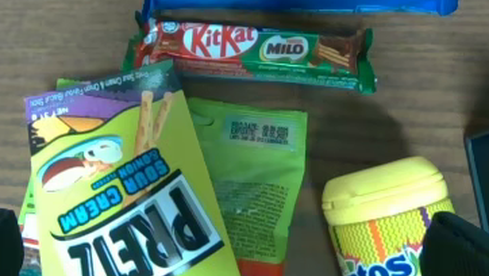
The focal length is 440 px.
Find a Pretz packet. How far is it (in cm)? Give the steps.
Location: (138, 261)
Endpoints: (38, 209), (212, 191)
Span in the image = √((212 − 38)² + (209 − 191)²) = 175 px
Physical span ≈ 7.9 cm
Distance = focal length × physical span ÷ span in the image = 440 × 7.9 ÷ 175 = 19.9 cm
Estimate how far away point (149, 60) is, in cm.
23.9
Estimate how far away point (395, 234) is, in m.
0.181
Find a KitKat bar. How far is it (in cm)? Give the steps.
Location: (212, 50)
Endpoints: (128, 50), (369, 62)
Span in the image = √((369 − 128)² + (62 − 50)²) = 241 px
Physical span ≈ 13.5 cm
Distance = focal length × physical span ÷ span in the image = 440 × 13.5 ÷ 241 = 24.6 cm
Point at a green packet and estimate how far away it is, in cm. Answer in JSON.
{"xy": [251, 138], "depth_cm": 24.2}
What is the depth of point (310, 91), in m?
0.256
